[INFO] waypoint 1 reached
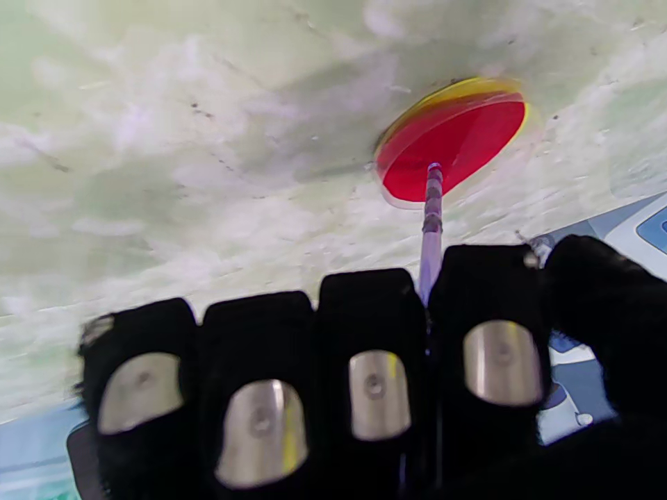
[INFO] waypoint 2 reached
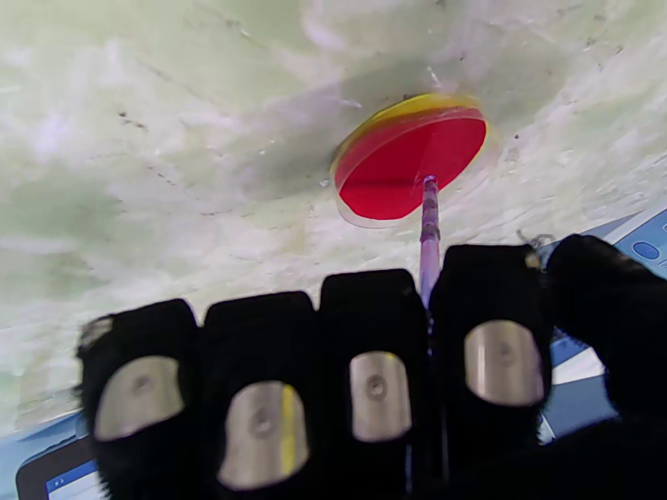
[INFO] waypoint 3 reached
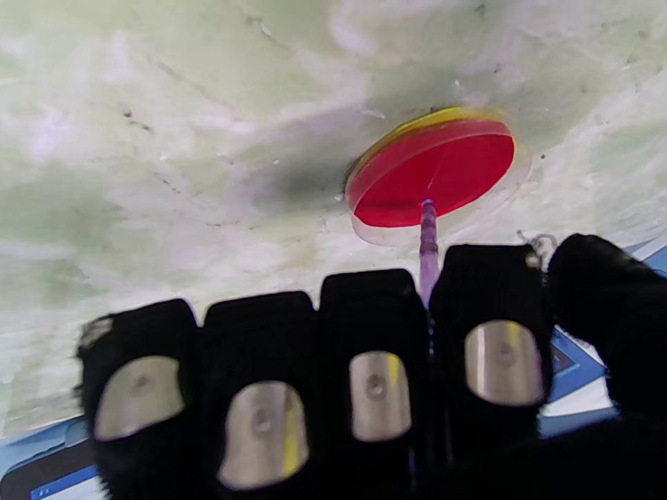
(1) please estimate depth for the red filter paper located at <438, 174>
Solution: The camera sees the red filter paper located at <438, 174> at a depth of 162 millimetres.
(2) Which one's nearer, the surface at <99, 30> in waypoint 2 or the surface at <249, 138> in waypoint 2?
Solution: In the depth comparison of the surface at <99, 30> in waypoint 2 and the surface at <249, 138> in waypoint 2, the closer one is the surface at <99, 30> in waypoint 2.
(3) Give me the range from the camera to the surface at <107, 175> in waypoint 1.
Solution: The picture puts the surface at <107, 175> in waypoint 1 at a depth of 149 millimetres.
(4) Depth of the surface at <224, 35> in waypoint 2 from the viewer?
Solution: The depth of the surface at <224, 35> in waypoint 2 is 111 millimetres.
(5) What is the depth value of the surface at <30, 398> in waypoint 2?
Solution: The surface at <30, 398> in waypoint 2 appears at a camera distance of 342 millimetres.
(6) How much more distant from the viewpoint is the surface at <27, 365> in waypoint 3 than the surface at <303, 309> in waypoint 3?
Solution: The extra depth of the surface at <27, 365> in waypoint 3 over the surface at <303, 309> in waypoint 3 is 180 millimetres.
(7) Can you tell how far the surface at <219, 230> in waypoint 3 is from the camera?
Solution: Relative to the camera, the surface at <219, 230> in waypoint 3 sits at a depth of 177 millimetres.
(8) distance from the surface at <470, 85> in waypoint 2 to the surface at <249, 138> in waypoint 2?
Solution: A straight line from the surface at <470, 85> in waypoint 2 to the surface at <249, 138> in waypoint 2 would be 94 millimetres long.
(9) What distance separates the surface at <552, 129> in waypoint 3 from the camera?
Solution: The surface at <552, 129> in waypoint 3 has a depth from the camera of 169 millimetres.
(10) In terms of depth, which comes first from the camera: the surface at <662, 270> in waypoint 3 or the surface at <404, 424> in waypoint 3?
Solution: Of the two, the surface at <662, 270> in waypoint 3 and the surface at <404, 424> in waypoint 3, the one nearest the camera is the surface at <404, 424> in waypoint 3.
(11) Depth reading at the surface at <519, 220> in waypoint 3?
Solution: The z-distance from the camera to the surface at <519, 220> in waypoint 3 is 255 millimetres.
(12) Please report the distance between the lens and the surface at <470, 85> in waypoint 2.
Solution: As far as I can tell, the surface at <470, 85> in waypoint 2 is 155 millimetres from the camera.
